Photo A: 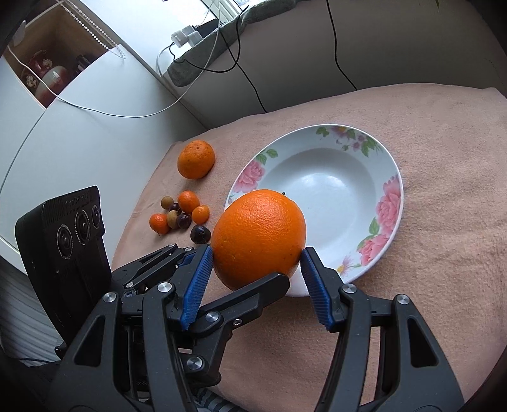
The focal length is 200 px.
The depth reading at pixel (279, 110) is thirty-two centimetres.
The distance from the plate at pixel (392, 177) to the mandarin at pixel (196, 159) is twenty-eight centimetres.
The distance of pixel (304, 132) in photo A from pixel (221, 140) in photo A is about twenty centimetres.
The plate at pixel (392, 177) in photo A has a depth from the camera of thirteen centimetres.
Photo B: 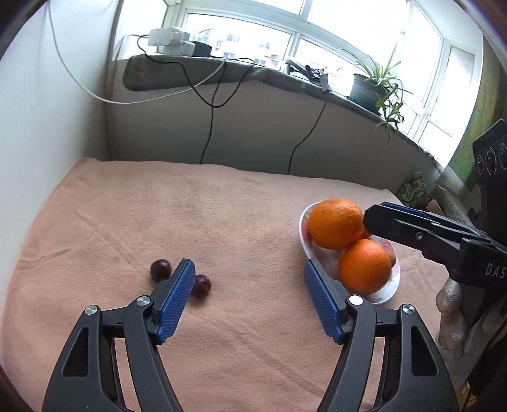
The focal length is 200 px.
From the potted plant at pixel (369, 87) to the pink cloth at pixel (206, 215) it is sixty-three centimetres.
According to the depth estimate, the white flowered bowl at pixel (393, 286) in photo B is nineteen centimetres from the camera.
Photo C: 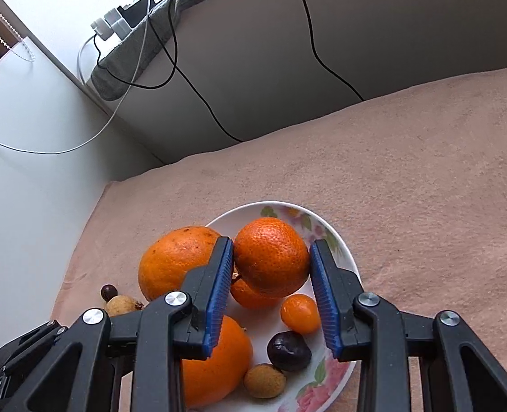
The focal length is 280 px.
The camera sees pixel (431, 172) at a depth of seventeen centimetres.
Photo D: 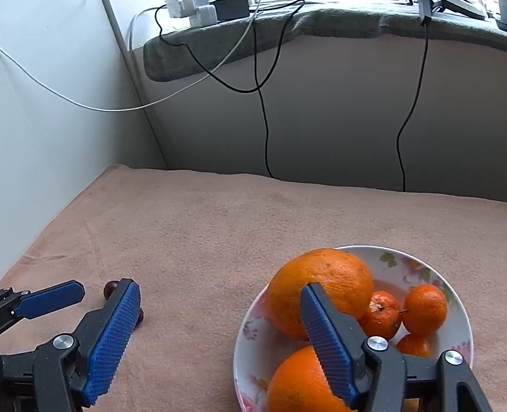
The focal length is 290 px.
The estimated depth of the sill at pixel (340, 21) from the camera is thirty-two centimetres.
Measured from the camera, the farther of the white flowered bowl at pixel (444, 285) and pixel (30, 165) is pixel (30, 165).
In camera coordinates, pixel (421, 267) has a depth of twenty centimetres.
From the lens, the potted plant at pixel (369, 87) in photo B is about forty-four centimetres away.
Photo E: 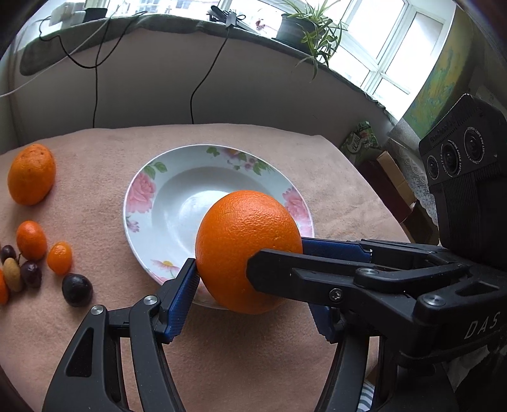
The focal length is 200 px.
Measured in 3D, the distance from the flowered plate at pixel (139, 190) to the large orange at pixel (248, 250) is twelve centimetres.
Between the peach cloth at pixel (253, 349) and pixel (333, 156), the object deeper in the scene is pixel (333, 156).
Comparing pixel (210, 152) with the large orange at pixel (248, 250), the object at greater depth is pixel (210, 152).
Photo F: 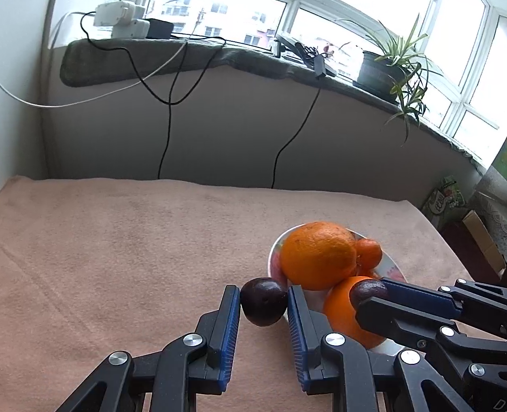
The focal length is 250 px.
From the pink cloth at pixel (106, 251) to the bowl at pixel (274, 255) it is seventeen centimetres.
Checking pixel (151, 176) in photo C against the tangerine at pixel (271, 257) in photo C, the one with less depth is the tangerine at pixel (271, 257) in photo C.
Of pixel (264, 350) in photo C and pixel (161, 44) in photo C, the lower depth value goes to pixel (264, 350) in photo C.
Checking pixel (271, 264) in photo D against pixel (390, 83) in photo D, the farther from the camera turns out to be pixel (390, 83) in photo D.
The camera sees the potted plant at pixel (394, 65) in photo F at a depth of forty-four centimetres.
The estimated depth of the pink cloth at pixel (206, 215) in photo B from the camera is twenty-five centimetres.
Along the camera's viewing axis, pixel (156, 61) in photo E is twenty-seven centimetres out.
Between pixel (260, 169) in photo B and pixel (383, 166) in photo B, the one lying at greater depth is pixel (383, 166) in photo B.
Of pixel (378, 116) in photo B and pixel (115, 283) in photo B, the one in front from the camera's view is pixel (115, 283) in photo B.
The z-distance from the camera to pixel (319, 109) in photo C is forty-one centimetres.
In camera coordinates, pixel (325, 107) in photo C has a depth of forty centimetres.
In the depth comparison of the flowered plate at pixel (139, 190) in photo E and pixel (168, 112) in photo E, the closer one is the flowered plate at pixel (139, 190) in photo E.
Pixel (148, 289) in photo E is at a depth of thirteen centimetres.
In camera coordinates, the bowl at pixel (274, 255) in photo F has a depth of twenty-four centimetres.
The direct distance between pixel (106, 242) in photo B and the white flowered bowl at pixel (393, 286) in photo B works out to thirty-six centimetres.
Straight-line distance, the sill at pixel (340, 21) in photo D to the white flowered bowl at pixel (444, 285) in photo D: thirty-four centimetres.
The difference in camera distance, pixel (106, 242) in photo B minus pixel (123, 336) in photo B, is twelve centimetres.
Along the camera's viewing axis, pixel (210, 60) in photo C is thirty-eight centimetres out.
